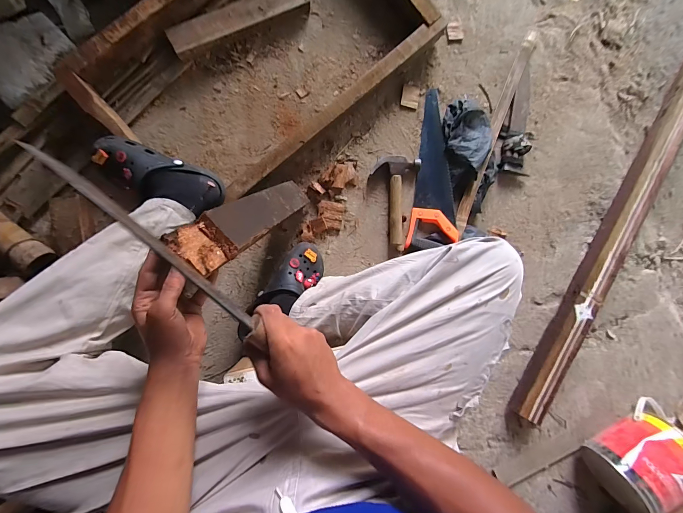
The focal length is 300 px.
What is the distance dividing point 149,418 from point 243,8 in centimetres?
85.6

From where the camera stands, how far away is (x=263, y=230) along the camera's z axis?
478 mm

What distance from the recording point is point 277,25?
2.519 ft

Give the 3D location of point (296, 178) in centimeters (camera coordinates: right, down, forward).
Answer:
(-11.2, -19.2, 74.4)

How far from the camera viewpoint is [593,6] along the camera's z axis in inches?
32.70

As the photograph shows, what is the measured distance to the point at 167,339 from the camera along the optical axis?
339mm

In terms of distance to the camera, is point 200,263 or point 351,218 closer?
point 200,263

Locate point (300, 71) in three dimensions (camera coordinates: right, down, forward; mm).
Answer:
(-102, -466, 760)

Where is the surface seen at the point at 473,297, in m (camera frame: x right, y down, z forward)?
(0.197, 0.061, 0.450)

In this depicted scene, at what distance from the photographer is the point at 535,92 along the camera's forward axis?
2.558 feet

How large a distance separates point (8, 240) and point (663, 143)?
1.50 m

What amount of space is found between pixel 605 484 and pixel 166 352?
983 mm

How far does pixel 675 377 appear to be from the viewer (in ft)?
2.49

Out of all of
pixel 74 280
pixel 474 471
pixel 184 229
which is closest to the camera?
pixel 474 471

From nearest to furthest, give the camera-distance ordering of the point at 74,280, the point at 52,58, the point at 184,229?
1. the point at 184,229
2. the point at 74,280
3. the point at 52,58

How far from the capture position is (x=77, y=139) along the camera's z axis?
0.72 metres

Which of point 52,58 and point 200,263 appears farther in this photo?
point 52,58

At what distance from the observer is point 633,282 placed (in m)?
0.77

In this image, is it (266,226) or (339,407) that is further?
(266,226)

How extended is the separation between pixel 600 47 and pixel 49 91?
54.20 inches

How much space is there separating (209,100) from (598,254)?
102.7 cm

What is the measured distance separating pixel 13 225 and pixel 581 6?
4.951 ft

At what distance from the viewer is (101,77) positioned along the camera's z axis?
27.04 inches
